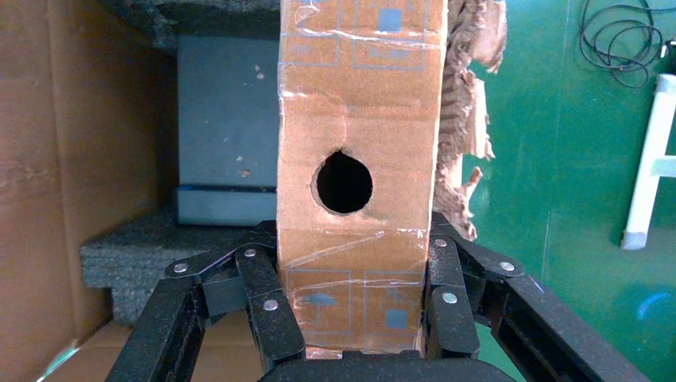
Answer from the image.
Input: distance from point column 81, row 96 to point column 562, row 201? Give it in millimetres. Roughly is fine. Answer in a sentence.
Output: The segment joining point column 81, row 96 and point column 562, row 201 has a length of 516 mm.
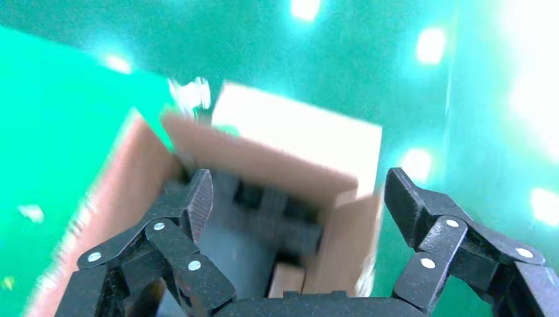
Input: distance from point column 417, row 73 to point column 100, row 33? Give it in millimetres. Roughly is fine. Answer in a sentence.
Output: The segment joining point column 417, row 73 and point column 100, row 33 has a length of 615 mm.
